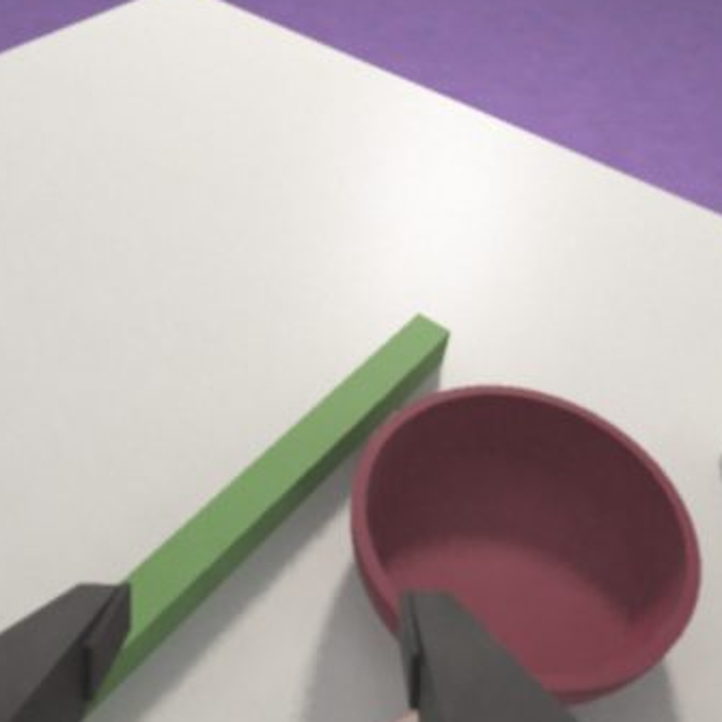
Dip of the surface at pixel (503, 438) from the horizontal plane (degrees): 68
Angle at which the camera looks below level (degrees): 46
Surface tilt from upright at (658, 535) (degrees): 11
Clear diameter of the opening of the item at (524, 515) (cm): 11.4
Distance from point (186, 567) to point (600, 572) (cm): 15.6
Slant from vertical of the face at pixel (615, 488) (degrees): 18
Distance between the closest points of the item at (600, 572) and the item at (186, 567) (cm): 1.6
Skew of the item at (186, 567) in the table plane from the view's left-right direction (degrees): 53
